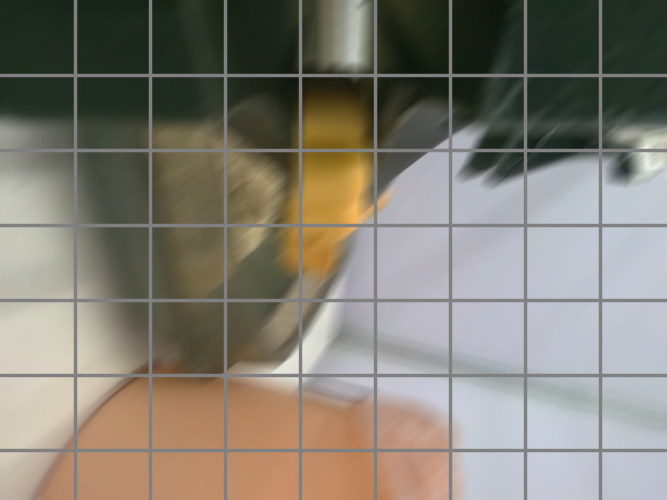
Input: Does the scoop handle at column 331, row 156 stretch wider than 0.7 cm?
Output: yes
